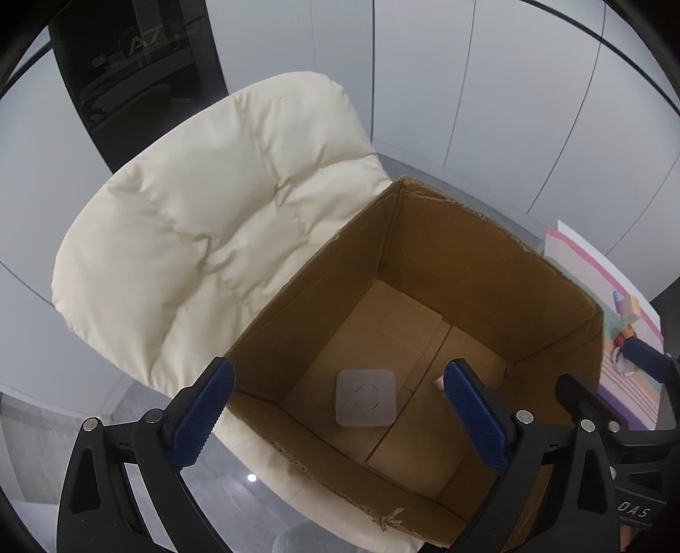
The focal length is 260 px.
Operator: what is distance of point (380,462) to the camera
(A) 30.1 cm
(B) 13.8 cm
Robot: A
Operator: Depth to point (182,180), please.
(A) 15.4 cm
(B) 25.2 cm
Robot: B
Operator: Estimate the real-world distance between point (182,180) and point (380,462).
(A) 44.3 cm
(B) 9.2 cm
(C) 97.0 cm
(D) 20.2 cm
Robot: A
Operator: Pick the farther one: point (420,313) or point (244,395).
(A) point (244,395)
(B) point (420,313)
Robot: B
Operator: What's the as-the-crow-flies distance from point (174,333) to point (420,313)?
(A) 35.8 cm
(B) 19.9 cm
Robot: A
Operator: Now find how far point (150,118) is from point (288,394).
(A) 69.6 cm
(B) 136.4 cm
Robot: A
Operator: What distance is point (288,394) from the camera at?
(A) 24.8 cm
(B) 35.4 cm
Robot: B
